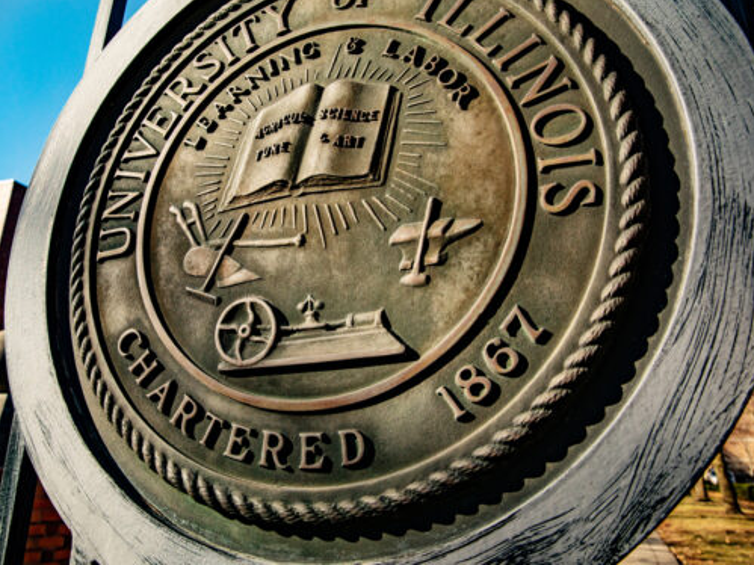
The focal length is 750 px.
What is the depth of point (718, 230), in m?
0.566
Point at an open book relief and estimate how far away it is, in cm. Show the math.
Location: (316, 142)
Edge pixels: (224, 194), (396, 103)
Span in the image = sqrt((396 - 224)^2 + (194 - 103)^2) = 195 px
Actual span ≈ 18.9 cm
Distance from the camera = focal length * actual span / span in the image = 750 * 18.9 / 195 = 72.7 cm
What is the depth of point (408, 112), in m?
0.706
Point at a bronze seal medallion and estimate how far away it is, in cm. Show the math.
Location: (357, 239)
Edge pixels: (130, 466), (574, 12)
Span in the image = sqrt((574 - 130)^2 + (466 - 12)^2) = 635 px
Actual span ≈ 57.3 cm
Distance from the camera = focal length * actual span / span in the image = 750 * 57.3 / 635 = 67.7 cm
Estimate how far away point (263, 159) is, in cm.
74.5
